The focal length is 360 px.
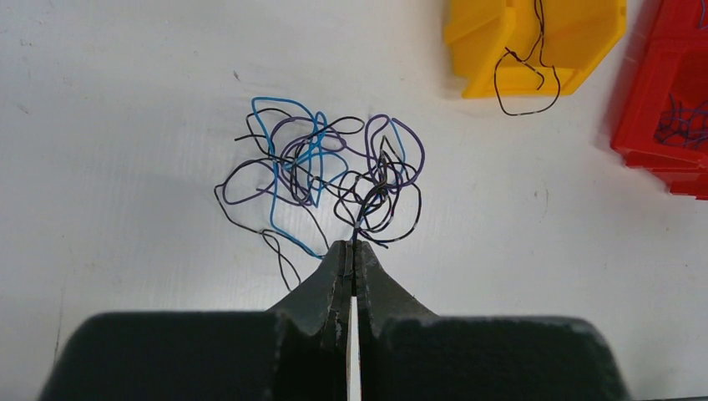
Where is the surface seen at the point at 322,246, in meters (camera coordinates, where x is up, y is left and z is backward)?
(-0.035, 0.030, -0.294)

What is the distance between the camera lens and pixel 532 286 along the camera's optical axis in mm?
375

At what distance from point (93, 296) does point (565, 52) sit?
42.5cm

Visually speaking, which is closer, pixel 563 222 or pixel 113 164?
pixel 113 164

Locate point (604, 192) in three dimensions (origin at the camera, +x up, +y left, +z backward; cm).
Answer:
(1.2, -27.4, -40.0)

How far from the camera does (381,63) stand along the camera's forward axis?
29.8cm

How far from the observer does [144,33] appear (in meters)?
0.24

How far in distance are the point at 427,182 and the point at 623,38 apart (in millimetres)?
287

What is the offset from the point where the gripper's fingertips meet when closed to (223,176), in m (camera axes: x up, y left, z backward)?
(0.038, 0.098, -0.115)

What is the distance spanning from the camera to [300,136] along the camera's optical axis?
0.28 meters

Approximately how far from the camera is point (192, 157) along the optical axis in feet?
0.84

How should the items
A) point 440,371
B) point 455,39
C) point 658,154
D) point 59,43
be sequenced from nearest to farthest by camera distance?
point 440,371 → point 59,43 → point 455,39 → point 658,154

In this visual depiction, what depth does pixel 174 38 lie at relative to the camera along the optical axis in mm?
246

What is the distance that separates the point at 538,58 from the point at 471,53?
10.1cm

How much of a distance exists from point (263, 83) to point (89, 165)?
5.05 inches

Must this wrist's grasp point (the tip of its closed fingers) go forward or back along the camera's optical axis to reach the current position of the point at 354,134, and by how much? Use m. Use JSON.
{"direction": "forward", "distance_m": 0.146}

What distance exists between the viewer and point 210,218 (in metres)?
0.26

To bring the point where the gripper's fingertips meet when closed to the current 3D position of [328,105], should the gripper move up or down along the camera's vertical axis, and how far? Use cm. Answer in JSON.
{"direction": "up", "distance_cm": 9.6}

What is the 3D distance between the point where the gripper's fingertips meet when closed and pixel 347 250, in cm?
2.1

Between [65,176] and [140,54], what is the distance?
0.307 ft

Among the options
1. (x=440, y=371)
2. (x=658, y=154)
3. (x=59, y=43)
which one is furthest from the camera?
(x=658, y=154)

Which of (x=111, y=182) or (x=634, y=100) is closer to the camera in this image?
(x=111, y=182)

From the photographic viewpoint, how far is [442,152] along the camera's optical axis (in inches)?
12.80

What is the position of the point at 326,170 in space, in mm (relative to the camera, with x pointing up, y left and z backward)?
(27, 27, -290)

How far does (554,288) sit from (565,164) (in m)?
0.13

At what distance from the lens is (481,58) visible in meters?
0.28

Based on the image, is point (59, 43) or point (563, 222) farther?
point (563, 222)
